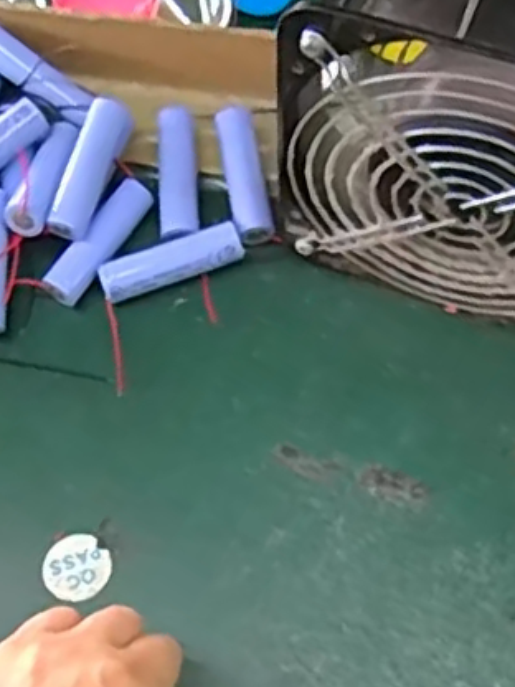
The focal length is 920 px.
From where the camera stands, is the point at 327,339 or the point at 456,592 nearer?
the point at 456,592

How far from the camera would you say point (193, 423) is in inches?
15.68

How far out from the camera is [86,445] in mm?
396

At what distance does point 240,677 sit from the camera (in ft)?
1.15

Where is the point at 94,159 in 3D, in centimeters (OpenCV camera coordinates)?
(-7.5, -8.4, 42.6)

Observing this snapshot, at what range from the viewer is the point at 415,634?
354 mm

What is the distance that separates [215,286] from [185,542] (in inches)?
4.72

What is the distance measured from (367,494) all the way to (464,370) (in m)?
0.07

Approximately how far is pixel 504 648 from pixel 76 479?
18.6cm

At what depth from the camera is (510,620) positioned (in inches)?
13.94

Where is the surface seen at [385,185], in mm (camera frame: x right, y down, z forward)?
(48, -59, 352)

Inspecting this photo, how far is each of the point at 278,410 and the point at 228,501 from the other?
0.05 meters

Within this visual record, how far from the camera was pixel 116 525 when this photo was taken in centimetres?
38.1

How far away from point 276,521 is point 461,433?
0.285ft

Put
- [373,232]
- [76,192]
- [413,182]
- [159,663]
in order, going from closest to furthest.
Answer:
1. [159,663]
2. [413,182]
3. [373,232]
4. [76,192]

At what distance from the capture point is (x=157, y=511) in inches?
15.07

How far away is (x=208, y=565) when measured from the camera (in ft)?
1.22

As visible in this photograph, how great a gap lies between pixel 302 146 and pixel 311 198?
32 mm

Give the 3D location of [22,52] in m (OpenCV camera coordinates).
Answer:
(-0.116, -0.144, 0.462)

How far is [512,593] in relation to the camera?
1.178ft

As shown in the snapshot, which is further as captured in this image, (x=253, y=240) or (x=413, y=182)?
(x=253, y=240)

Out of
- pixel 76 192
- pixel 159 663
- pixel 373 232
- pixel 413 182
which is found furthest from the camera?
pixel 76 192

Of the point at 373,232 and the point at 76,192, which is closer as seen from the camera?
the point at 373,232
